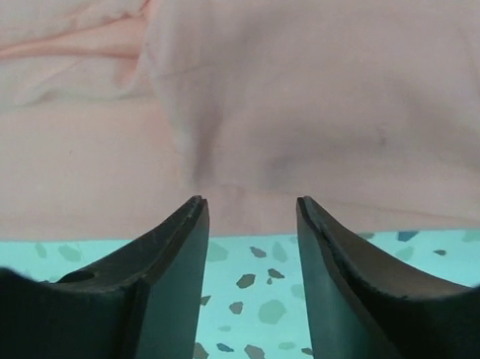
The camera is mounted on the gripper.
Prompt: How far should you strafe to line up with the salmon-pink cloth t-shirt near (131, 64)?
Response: Left: 0.057 metres

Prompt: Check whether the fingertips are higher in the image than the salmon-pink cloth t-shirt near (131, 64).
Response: No

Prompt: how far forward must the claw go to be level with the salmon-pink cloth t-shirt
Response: ~0.071 metres

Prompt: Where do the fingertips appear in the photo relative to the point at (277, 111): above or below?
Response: Below

